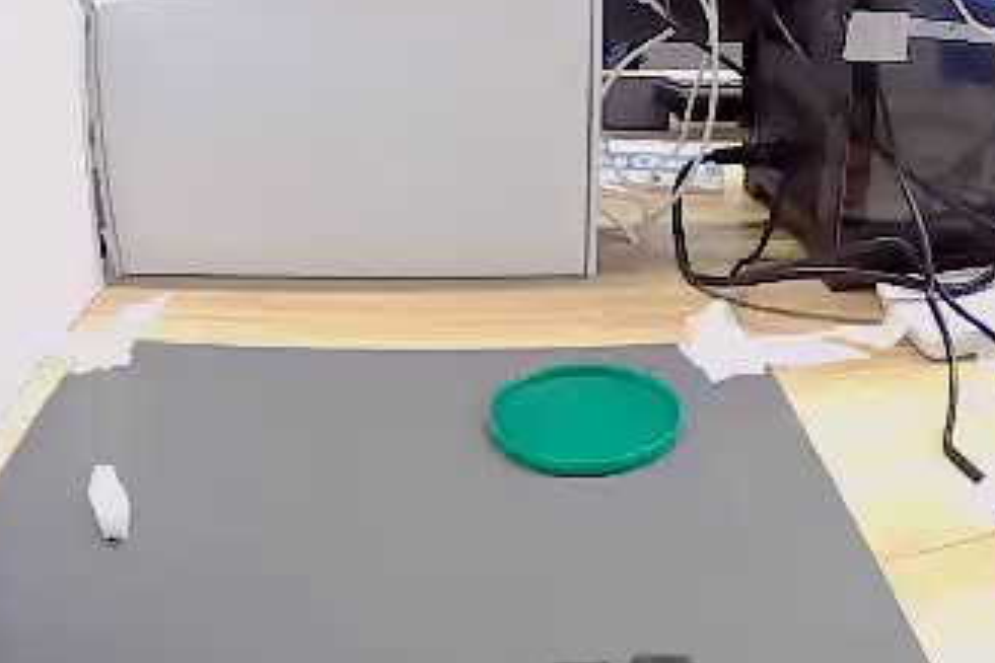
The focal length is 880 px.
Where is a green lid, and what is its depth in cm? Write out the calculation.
Location: (579, 415)
Endpoints: (491, 419), (680, 419)
Size in pixels = 680 - 491 = 189 px
Physical size ≈ 8.4 cm
Distance from the camera = focal length · physical size / size in pixels = 880 · 8.4 / 189 = 39.1 cm
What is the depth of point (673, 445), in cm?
36.6
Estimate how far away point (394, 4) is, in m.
0.473
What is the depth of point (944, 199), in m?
0.524
